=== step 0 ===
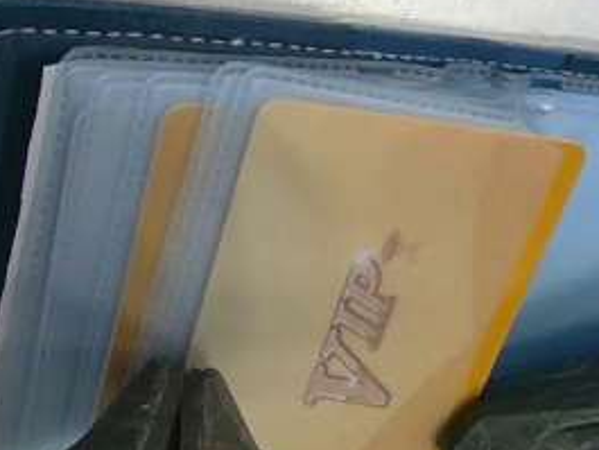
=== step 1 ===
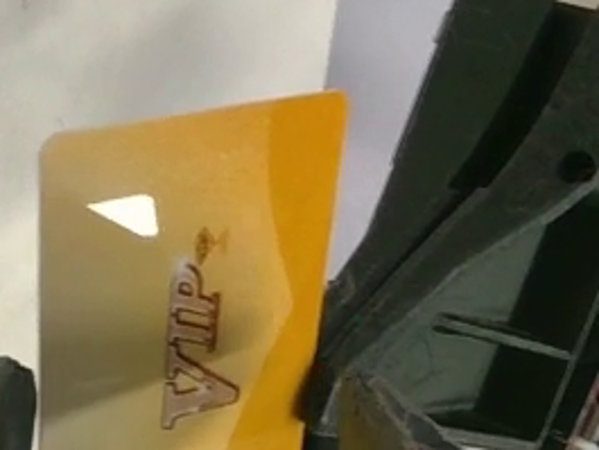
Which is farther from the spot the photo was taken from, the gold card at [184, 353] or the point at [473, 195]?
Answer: The point at [473, 195]
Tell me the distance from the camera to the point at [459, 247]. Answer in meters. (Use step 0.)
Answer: 0.157 metres
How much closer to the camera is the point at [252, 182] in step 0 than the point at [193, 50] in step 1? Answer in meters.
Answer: 0.324 metres
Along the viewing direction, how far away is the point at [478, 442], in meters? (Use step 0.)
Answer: 0.172 metres
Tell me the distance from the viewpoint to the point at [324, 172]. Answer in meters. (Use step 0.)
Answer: 0.141 metres
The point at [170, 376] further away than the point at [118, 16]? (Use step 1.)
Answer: No
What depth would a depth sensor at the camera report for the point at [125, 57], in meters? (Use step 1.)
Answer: 0.388 metres
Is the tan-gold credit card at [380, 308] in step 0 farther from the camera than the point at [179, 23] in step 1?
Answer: No
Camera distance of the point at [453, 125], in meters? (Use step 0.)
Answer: 0.145 metres
